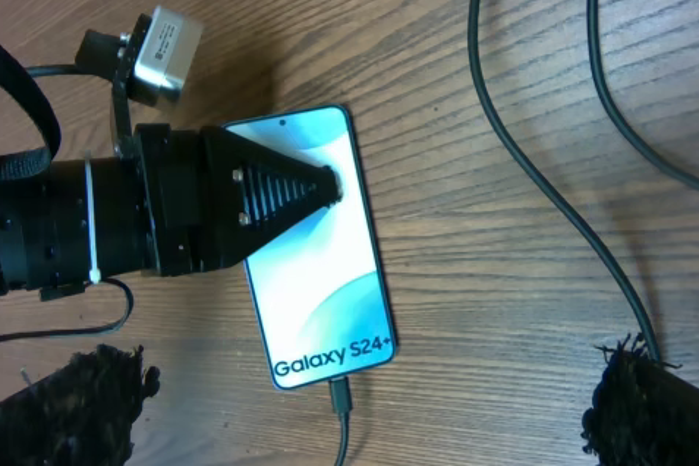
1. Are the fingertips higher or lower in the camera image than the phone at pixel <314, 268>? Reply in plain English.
The fingertips are lower in the camera image.
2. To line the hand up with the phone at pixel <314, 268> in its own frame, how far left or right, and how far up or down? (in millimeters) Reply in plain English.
The alignment correction needed for the phone at pixel <314, 268> in the end effector's frame is 36 millimeters to the left and 83 millimeters down.
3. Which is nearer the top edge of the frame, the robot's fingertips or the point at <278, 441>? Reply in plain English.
The robot's fingertips are nearer the top of the frame than the point at <278, 441>.
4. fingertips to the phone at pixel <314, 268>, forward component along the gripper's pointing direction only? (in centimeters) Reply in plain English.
The remaining forward travel before the fingers are even with the phone at pixel <314, 268> is 16.8 centimeters.
